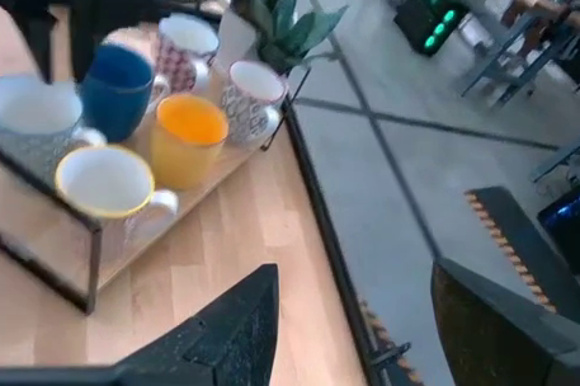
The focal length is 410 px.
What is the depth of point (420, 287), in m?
1.80
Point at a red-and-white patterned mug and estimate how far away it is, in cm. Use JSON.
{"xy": [188, 41], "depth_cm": 55.6}
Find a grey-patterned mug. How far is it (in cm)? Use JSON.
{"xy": [255, 90], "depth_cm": 56.0}
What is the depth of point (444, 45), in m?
3.42
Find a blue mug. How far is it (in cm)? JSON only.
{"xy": [121, 80], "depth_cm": 50.8}
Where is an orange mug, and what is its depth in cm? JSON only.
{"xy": [191, 128], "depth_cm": 49.9}
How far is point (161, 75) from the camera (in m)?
0.59
